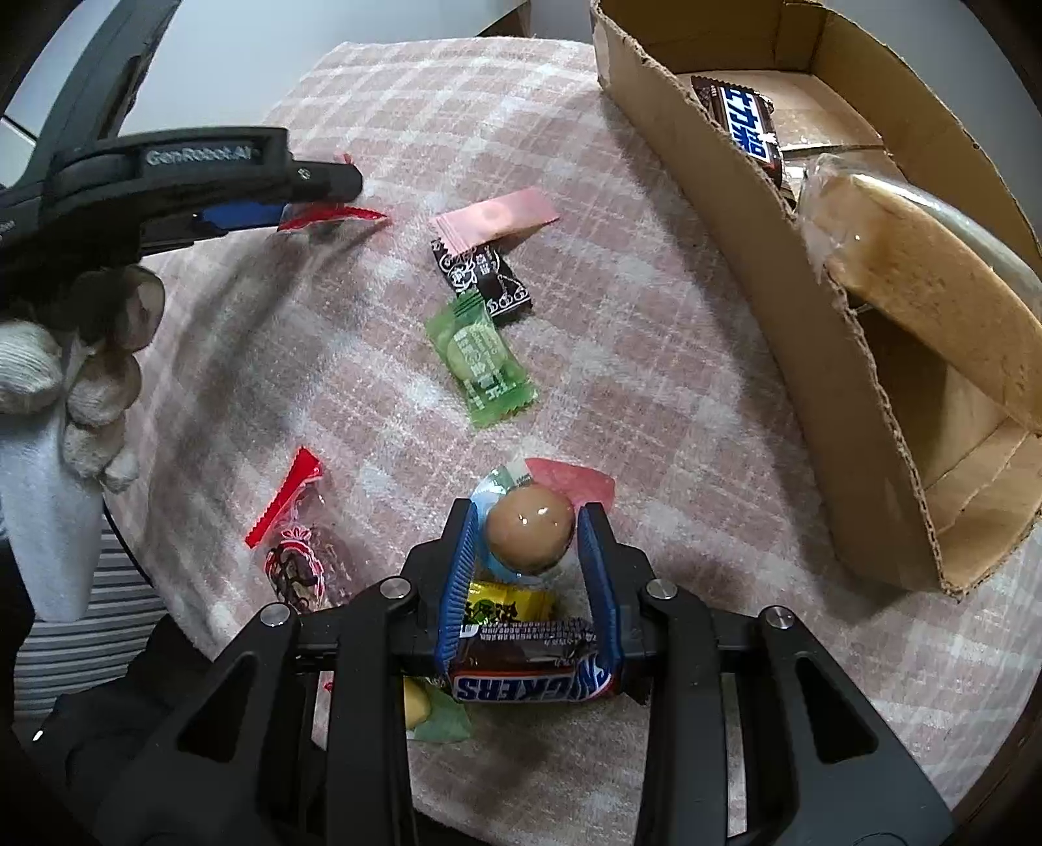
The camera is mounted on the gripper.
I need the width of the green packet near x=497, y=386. 22 mm
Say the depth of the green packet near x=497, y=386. 140 mm
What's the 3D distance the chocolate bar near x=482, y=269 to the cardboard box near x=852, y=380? 125 mm
